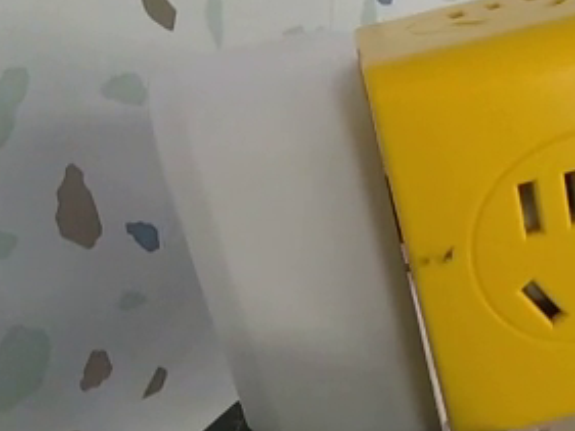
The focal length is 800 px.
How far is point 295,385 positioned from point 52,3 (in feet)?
0.410

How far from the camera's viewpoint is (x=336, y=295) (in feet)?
0.359

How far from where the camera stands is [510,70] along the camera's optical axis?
0.315 ft

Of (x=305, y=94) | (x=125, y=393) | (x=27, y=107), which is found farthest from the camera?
(x=125, y=393)

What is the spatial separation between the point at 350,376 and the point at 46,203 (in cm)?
11.2

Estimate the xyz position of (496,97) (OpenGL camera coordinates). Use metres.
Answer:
(0.025, 0.015, -0.096)

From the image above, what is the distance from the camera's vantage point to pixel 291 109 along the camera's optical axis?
0.102 metres

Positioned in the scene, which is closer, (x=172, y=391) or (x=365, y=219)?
(x=365, y=219)

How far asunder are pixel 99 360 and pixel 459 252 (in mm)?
136

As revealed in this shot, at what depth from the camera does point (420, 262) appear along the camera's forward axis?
0.104 metres

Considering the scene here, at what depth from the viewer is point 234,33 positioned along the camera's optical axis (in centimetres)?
24.2

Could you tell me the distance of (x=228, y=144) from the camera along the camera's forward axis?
0.104 m

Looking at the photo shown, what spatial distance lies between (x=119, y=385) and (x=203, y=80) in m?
0.135

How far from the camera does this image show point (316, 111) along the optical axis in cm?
10.2

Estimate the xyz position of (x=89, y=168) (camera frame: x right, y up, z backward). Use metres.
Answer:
(-0.049, 0.011, -0.209)

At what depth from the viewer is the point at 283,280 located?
10.9 centimetres

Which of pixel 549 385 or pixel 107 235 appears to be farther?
pixel 107 235

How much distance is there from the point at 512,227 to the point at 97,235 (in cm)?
13.5

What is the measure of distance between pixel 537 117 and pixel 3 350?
0.144m

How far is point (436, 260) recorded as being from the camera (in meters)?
0.103

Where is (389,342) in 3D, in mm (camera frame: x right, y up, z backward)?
(15, -18, -112)

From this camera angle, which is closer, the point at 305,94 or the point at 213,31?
the point at 305,94

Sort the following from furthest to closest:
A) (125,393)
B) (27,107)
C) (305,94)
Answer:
(125,393)
(27,107)
(305,94)
